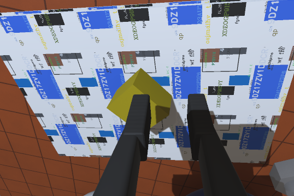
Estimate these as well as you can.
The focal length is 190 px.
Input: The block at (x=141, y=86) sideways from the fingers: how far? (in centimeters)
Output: left: 1.6 cm
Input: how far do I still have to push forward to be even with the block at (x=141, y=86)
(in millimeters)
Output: around 25 mm
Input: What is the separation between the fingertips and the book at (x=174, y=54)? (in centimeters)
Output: around 4.1 cm
